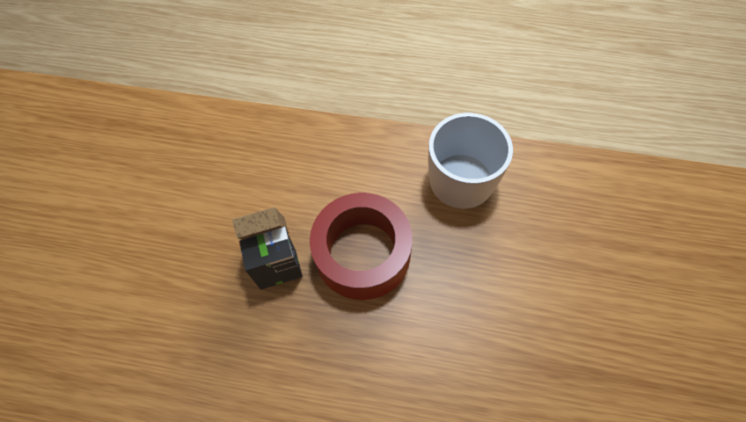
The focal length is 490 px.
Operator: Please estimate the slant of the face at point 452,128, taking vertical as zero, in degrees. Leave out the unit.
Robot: 2
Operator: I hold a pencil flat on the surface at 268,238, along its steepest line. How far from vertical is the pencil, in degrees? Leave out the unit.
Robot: 90
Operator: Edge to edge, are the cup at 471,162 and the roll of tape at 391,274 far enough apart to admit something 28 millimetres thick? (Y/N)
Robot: Y.
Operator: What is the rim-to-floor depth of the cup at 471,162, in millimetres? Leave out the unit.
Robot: 74
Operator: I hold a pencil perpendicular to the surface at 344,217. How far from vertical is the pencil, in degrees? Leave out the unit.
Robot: 90
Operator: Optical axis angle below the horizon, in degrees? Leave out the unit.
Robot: 64
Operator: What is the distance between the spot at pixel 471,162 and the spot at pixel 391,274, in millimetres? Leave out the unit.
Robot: 201
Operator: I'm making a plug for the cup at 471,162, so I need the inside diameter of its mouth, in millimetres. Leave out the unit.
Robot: 84
